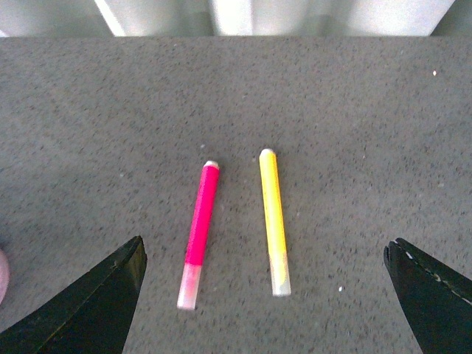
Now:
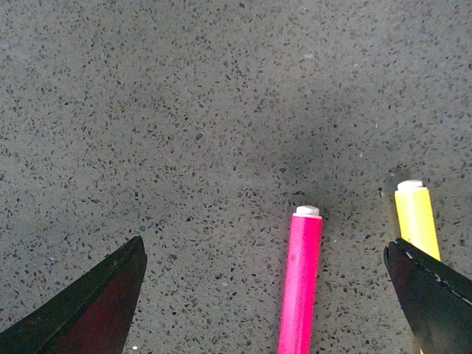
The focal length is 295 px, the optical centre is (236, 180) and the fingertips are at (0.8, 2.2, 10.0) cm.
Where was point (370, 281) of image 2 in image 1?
[245, 204]
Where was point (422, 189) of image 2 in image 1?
[272, 154]
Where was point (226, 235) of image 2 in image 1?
[167, 180]
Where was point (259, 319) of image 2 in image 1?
[181, 225]
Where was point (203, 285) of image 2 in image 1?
[152, 206]
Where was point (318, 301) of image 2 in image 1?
[215, 214]
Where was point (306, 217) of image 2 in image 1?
[208, 165]
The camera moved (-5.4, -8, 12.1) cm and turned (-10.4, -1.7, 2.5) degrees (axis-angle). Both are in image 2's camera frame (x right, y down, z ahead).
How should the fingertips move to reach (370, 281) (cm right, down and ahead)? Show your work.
Match in image 1: (245, 204)
Lens distortion: small
With the camera's turn undone = (245, 204) rotated by (10.4, 1.7, -2.5) degrees = (254, 150)
Disparity in y = 150 - 281 = -131 px
Pixels from centre = 150 - 180 = -30 px
Depth = (focal length · move down - pixels from centre · move ahead) / disparity = (295 · (-8) - (-30) · 12.1) / (-131) = (-2360 - (-363)) / (-131) = -1997 / (-131) = 15.2 cm
Right of the camera = (x - centre x) · depth / focal length = (370 - 236) · 15.2 / 295 = 6.9 cm
Down from the camera = (y - centre y) · depth / focal length = (281 - 180) · 15.2 / 295 = 5.2 cm
Offset = (right, down, depth) - fingertips = (6.9, 5.2, 15.2) - (0.8, 2.2, 10.0) = (6.1, 3.0, 5.2) cm
Between the fingers? no
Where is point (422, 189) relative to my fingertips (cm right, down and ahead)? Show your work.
Match in image 1: (272, 154)
Lens distortion: small
With the camera's turn undone = (272, 154) rotated by (10.4, 1.7, -2.5) degrees = (280, 96)
Disparity in x = 280 - 422 = -142 px
Pixels from centre = 280 - 236 = 44 px
Depth = (focal length · move right - pixels from centre · move ahead) / disparity = (295 · (-5.4) - 44 · 12.1) / (-142) = (-1593 - 532.4) / (-142) = -2125.4 / (-142) = 15.0 cm
Right of the camera = (x - centre x) · depth / focal length = (422 - 236) · 15.0 / 295 = 9.5 cm
Down from the camera = (y - centre y) · depth / focal length = (189 - 180) · 15.0 / 295 = 0.5 cm
Offset = (right, down, depth) - fingertips = (9.5, 0.5, 15.0) - (0.8, 2.2, 10.0) = (8.7, -1.7, 5.0) cm
Between the fingers? no
